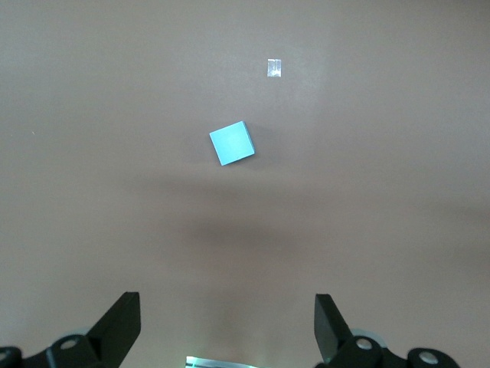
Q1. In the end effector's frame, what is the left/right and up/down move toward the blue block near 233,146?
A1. Move the gripper 1.4 cm left and 10.3 cm up.

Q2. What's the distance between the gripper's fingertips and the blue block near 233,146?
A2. It measures 37.9 cm.

